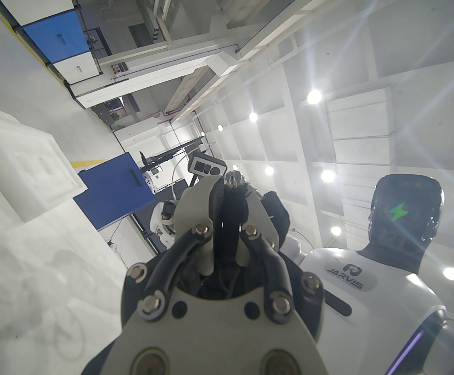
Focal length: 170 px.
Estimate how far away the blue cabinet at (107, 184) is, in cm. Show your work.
Actual size ≈ 40.6 cm
Edges: (97, 166), (124, 216)
Apparent size = √((124 - 97)² + (216 - 166)²) = 57 px
Distance = focal length · actual size / apparent size = 170 · 40.6 / 57 = 121.1 cm
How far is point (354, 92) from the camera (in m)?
2.556
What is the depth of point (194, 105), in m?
6.292
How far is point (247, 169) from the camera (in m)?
5.936
